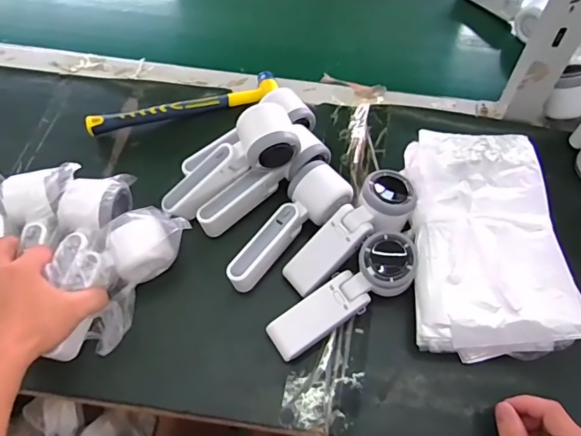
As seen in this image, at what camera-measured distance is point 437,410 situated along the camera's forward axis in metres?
0.438

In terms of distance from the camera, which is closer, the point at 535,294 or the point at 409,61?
the point at 535,294

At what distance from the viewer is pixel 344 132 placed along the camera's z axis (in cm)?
60.6

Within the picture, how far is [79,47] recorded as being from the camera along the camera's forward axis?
71.4 centimetres

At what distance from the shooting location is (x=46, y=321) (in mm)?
421

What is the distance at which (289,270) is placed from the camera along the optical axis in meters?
0.499

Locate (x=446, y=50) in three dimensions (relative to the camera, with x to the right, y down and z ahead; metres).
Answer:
(0.236, -0.252, 0.685)

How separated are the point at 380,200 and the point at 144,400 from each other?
30.4 cm

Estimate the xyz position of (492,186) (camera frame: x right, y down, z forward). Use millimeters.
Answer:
(223, -35, 495)

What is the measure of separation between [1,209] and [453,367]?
1.588 feet

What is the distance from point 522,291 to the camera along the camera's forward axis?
1.441 ft

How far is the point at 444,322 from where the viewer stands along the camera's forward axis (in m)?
0.433

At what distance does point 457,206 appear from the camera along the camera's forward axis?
472mm

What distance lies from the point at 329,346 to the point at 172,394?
0.522 ft

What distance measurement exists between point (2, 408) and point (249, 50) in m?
0.538

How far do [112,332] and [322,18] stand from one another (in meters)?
0.529

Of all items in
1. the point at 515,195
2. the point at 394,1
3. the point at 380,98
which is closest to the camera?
the point at 515,195

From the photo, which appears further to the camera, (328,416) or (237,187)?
(237,187)

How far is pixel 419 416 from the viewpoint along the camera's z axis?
0.437 meters

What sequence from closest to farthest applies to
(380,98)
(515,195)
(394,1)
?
(515,195)
(380,98)
(394,1)

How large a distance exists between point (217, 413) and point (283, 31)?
545mm

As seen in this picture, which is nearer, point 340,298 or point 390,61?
point 340,298

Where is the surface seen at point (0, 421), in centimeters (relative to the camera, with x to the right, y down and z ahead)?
(-22.1, 15.6, 37.3)
